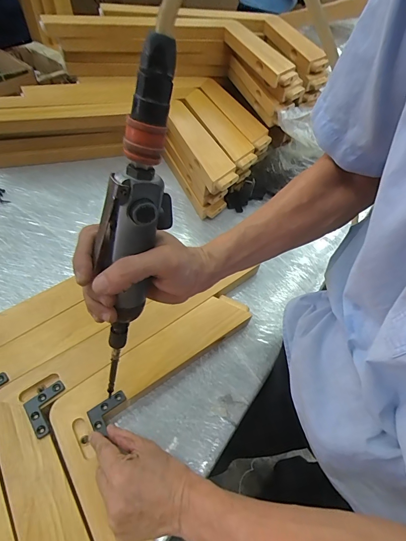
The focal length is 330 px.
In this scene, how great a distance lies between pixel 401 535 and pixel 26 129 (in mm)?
810

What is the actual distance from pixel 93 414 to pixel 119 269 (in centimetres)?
24.1

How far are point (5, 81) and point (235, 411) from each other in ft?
2.608

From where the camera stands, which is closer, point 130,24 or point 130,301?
point 130,301

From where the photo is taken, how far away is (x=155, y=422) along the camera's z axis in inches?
17.01

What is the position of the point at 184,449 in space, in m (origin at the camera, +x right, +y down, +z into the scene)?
(-0.023, 0.228, 0.418)

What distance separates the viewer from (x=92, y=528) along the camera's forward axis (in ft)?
1.108

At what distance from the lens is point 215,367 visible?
1.581 ft

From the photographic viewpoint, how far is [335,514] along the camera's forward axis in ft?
0.826

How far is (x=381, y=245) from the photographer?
0.788 ft

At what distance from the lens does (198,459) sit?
415 millimetres

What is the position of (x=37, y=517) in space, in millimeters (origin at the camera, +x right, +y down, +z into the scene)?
(-169, 252, 336)

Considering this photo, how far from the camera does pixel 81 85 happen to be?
754 millimetres

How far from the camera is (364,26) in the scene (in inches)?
10.34

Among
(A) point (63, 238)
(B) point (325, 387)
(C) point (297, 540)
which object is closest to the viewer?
(C) point (297, 540)

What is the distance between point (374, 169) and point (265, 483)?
3.354 ft

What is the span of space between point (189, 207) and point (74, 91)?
0.374 m

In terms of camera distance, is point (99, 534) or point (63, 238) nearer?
point (99, 534)

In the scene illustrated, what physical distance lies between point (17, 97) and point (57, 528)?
75.9cm

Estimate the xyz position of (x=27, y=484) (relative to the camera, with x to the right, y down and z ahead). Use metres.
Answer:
(-0.188, 0.229, 0.352)

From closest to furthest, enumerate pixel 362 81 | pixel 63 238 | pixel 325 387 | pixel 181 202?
pixel 362 81, pixel 325 387, pixel 63 238, pixel 181 202

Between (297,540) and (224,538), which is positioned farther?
(224,538)

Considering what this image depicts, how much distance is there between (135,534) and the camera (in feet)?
1.028
